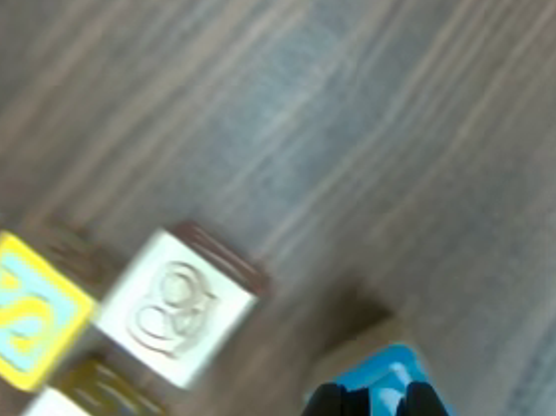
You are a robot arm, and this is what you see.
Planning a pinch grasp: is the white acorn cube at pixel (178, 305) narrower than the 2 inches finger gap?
yes
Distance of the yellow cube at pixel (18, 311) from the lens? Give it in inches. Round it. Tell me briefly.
Looks like 6 inches.
